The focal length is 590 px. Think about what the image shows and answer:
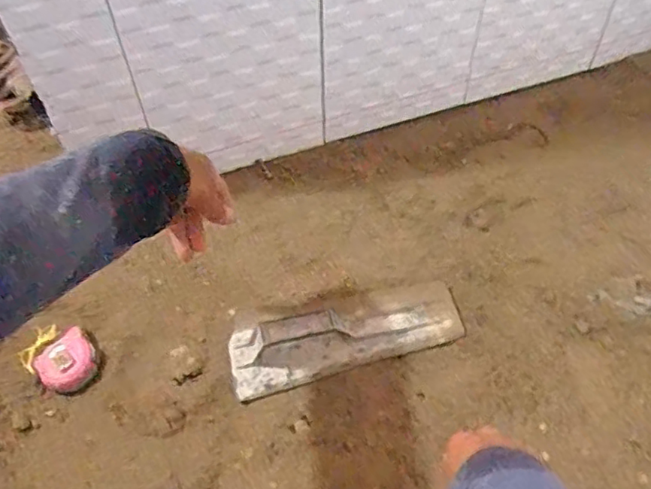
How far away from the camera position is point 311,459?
26.13 inches

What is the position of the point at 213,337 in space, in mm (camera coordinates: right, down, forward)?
(-143, 119, 750)

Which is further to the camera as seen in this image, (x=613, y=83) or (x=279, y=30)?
(x=613, y=83)

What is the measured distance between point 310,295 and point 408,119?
1.223ft

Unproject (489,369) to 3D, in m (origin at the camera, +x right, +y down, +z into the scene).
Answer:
(0.203, 0.154, 0.729)

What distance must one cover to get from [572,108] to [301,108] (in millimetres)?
489

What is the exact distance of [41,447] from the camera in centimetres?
68.7

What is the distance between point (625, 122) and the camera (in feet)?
3.294

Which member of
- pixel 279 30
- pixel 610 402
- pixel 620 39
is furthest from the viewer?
pixel 620 39

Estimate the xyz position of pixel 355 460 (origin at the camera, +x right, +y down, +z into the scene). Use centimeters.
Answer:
(3.3, 24.3, 66.1)

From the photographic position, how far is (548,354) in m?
0.737

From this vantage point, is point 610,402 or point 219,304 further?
point 219,304

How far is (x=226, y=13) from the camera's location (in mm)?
729

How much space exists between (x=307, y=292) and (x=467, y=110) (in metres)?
0.451

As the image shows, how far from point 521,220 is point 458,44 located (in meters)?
0.283

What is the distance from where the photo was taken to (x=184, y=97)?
794mm

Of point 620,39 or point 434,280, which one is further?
point 620,39

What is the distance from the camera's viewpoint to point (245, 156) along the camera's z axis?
2.977 feet

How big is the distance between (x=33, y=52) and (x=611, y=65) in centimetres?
96.0

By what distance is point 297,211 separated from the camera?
2.906 ft

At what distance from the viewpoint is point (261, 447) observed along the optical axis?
2.212 ft

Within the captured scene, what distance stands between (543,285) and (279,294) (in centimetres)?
35.8

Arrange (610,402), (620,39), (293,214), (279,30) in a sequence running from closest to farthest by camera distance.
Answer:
(610,402) → (279,30) → (293,214) → (620,39)
